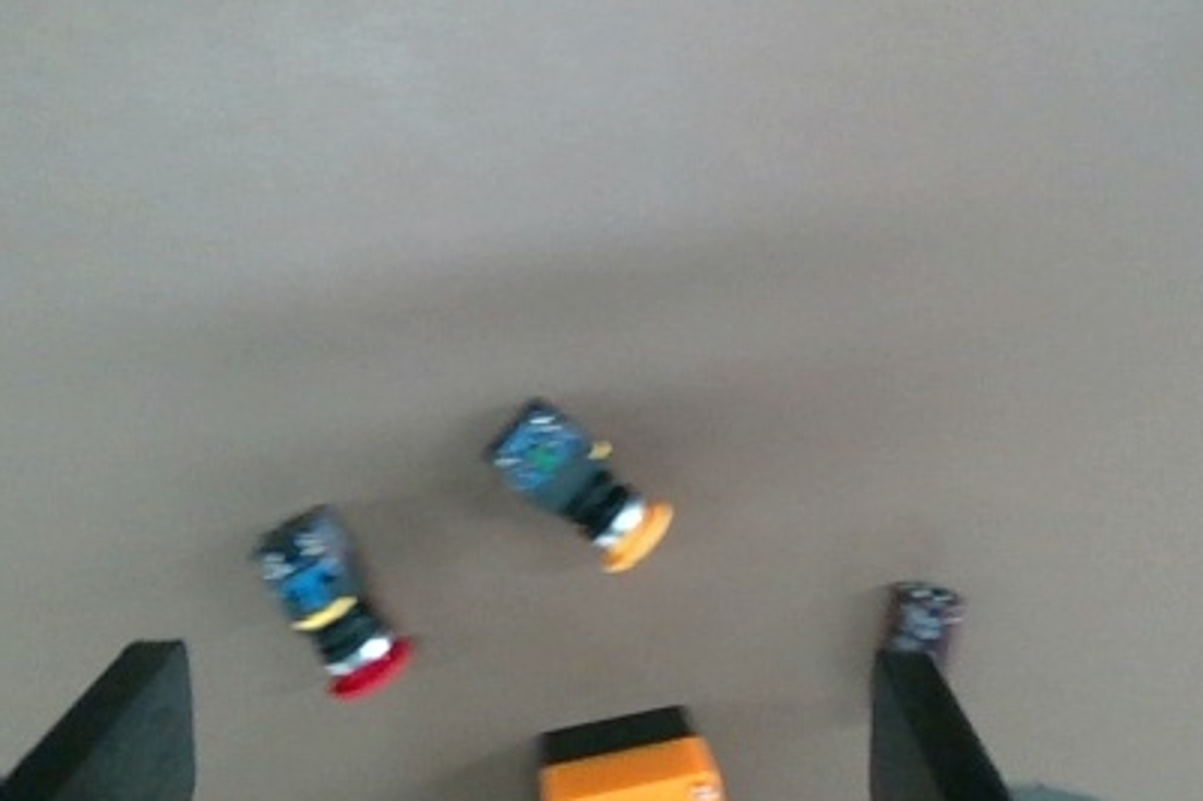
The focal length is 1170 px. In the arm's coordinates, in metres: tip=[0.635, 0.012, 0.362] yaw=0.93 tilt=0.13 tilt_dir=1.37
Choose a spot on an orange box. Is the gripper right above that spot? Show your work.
Orange box: pixel (628, 784)
Going straight down, the gripper lands at: (491, 342)
Error right in the picture ≈ 0.054 m
Error up in the picture ≈ -0.186 m
Picture right, in the arm's axes = (cos(yaw), sin(yaw)) = (cos(0.93), sin(0.93)) = (0.598, 0.802)
Picture up, in the arm's axes = (-sin(yaw), cos(yaw)) = (-0.802, 0.598)
Move = error right · picture right + error up · picture up = 0.054 · (0.598, 0.802) + (-0.186) · (-0.802, 0.598) = (0.181, -0.068) m
Target = tip + move = (0.635, 0.012) + (0.181, -0.068) = (0.816, -0.056) m
Length of the move = √(0.181² + (-0.068)²) = 0.193 m
Lined up (within 0.02 m)? 0.193 ≥ 0.02, so no
